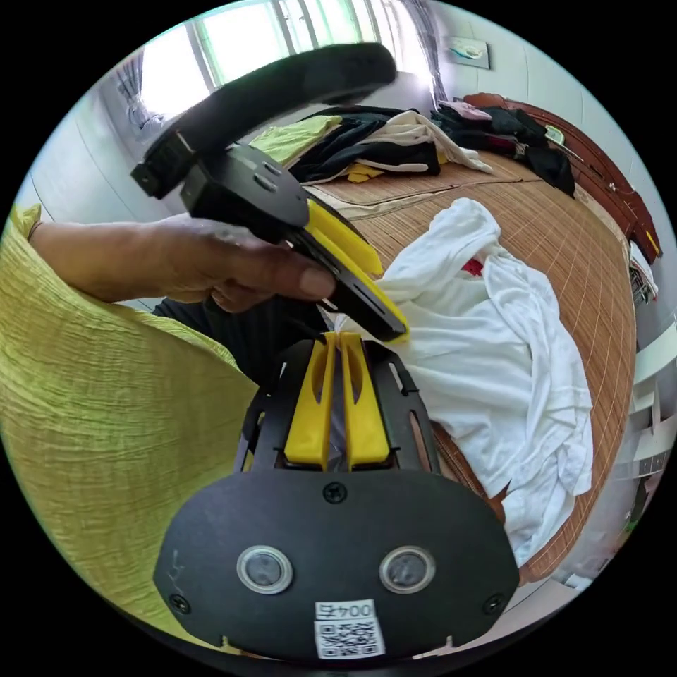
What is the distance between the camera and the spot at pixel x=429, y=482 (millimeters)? ~46 millimeters
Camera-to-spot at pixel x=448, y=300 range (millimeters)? ~241 millimeters
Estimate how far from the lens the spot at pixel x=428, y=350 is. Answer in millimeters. ~209 millimeters
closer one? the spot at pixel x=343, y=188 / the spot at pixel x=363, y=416 the spot at pixel x=363, y=416
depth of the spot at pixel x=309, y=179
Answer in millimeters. ~440 millimeters
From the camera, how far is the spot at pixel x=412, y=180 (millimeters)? ~427 millimeters
